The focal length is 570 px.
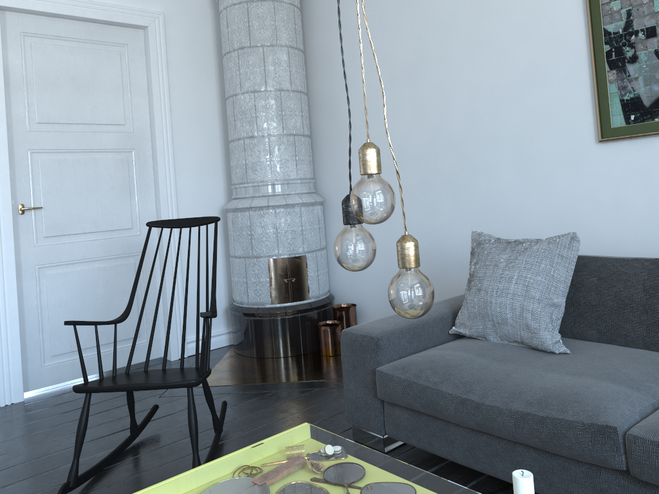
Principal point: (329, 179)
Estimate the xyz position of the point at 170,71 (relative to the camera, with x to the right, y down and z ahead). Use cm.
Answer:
(-116, -78, 411)

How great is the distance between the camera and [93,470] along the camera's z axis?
2.29m

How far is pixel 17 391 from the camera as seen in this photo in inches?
130

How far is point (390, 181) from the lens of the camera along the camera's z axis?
12.3ft

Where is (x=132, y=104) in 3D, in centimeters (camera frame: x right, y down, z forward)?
(-138, -52, 397)

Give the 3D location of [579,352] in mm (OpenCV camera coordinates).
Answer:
(961, 664, 2178)

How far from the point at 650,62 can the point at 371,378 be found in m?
1.85

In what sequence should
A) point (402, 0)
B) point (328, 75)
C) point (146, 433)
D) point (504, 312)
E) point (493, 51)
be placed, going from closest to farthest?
point (504, 312)
point (146, 433)
point (493, 51)
point (402, 0)
point (328, 75)

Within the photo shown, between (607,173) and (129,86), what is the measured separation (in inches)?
121

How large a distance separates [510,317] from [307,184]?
203 cm

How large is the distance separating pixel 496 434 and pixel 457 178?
1.73 meters

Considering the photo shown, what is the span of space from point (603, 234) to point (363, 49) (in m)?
1.97

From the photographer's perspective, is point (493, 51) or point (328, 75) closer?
point (493, 51)

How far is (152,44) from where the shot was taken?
13.1 ft

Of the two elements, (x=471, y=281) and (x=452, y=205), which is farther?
(x=452, y=205)

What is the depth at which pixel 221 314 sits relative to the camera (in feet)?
13.9

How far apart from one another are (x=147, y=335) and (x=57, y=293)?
0.68 m

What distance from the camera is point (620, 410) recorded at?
64.8 inches

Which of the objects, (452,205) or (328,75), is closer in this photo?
(452,205)

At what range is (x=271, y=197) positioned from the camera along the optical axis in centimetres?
389

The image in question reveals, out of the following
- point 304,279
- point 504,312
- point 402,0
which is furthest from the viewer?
point 304,279

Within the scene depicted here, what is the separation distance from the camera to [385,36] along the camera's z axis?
3740 mm

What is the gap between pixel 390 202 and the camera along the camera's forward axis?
35.4 inches
